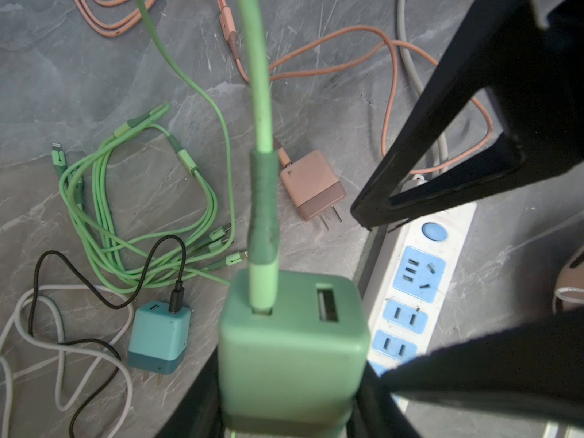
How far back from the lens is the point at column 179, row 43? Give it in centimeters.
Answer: 23.3 cm.
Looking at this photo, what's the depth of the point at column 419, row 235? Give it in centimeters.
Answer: 19.9 cm.
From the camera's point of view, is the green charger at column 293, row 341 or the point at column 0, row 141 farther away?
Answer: The point at column 0, row 141.
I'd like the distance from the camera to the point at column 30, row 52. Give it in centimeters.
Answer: 23.4 cm.
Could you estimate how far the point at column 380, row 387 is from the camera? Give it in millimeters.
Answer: 72 mm.
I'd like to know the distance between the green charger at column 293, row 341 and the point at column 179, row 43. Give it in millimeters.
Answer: 277 mm.
